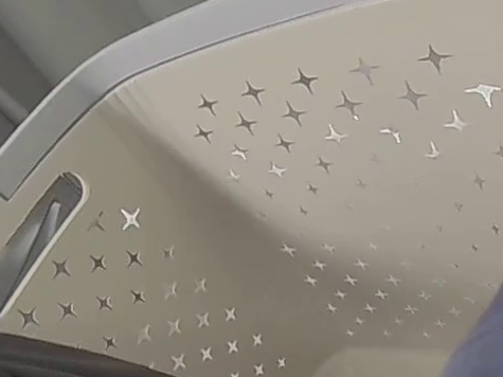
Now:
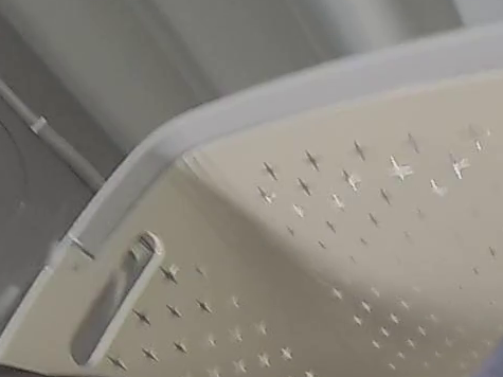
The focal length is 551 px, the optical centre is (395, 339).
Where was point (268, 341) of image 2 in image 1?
[209, 300]
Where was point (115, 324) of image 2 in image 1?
[30, 274]
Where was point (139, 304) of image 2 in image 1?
[58, 253]
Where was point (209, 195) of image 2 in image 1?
[139, 134]
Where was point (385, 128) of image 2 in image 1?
[326, 49]
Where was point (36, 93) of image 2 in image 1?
out of view
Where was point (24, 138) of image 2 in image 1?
out of view
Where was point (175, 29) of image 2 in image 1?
out of view
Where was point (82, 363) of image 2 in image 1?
out of view
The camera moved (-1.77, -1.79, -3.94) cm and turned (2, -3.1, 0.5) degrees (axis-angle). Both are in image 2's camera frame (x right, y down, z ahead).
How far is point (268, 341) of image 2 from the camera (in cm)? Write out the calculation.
Match in image 1: (209, 300)
Lens distortion: too large to triangulate
Depth: about 47.4 cm
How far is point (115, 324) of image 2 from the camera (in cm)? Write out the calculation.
Match in image 1: (30, 274)
Lens distortion: too large to triangulate
Depth: about 36.2 cm
